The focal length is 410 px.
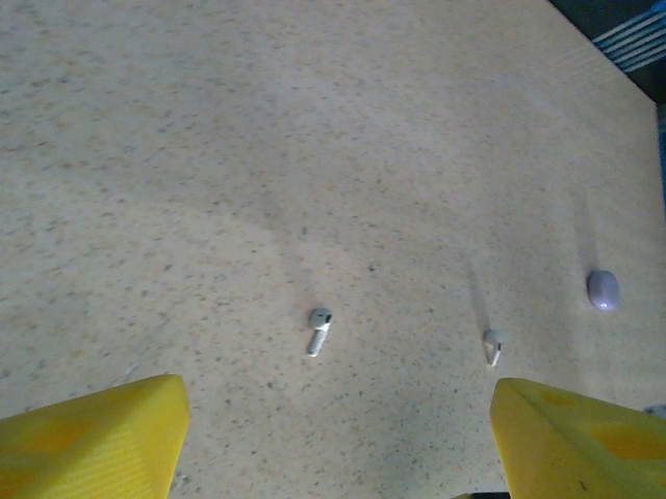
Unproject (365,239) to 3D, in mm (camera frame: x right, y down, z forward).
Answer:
(26, -7, 316)

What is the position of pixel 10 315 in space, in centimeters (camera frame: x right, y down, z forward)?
(-15.2, 3.2, 19.0)

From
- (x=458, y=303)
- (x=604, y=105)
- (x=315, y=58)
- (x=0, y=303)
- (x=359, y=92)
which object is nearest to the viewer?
(x=0, y=303)

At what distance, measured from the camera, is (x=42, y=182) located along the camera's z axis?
20.3 cm

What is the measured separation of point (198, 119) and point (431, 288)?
0.227 m

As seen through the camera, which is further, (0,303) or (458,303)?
(458,303)

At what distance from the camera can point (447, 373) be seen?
0.348m

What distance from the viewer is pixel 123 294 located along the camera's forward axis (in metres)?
0.217

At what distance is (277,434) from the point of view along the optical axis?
25.5 cm

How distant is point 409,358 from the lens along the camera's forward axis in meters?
0.325

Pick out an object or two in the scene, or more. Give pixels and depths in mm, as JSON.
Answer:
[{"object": "table", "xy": [313, 125], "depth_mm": 303}]

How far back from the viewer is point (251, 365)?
25.2 cm

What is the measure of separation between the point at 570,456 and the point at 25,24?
287 millimetres

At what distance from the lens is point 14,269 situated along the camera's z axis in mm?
193

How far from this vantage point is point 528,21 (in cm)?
51.4

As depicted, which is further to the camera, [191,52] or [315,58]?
[315,58]

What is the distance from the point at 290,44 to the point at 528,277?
0.333m

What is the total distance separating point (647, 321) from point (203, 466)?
0.661 metres
